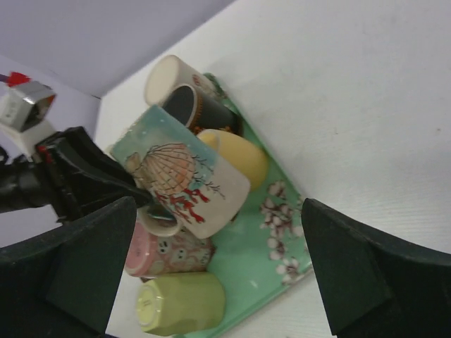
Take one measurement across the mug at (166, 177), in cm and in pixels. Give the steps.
True size: about 13.9 cm
Edges: (120, 138), (223, 225)
Size in pixels = sqrt((223 - 120)^2 + (225 - 138)^2) = 135 px
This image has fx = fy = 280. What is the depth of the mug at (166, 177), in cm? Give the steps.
Distance = focal length * true size / size in pixels = 280 * 13.9 / 135 = 28.8 cm
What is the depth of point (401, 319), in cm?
6.9
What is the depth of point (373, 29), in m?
0.376
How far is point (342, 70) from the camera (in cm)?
39.0
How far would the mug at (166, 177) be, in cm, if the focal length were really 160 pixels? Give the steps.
Distance = focal length * true size / size in pixels = 160 * 13.9 / 135 = 16.5 cm
